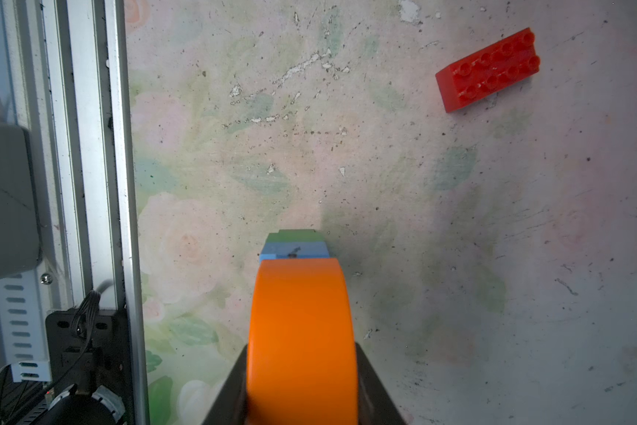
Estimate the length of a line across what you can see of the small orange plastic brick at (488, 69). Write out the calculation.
Actual size ≈ 3.2 cm
Edges: (480, 51), (498, 90)
Size in the image = √((498 − 480)² + (90 − 51)²) = 43 px
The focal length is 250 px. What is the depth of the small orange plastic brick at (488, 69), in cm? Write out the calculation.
Distance = focal length × actual size / size in the image = 250 × 3.2 / 43 = 18.6 cm
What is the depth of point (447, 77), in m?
0.201
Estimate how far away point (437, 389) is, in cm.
25.9
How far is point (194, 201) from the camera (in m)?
0.225
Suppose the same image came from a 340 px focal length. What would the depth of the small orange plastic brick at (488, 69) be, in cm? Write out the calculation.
Distance = focal length × actual size / size in the image = 340 × 3.2 / 43 = 25.3 cm
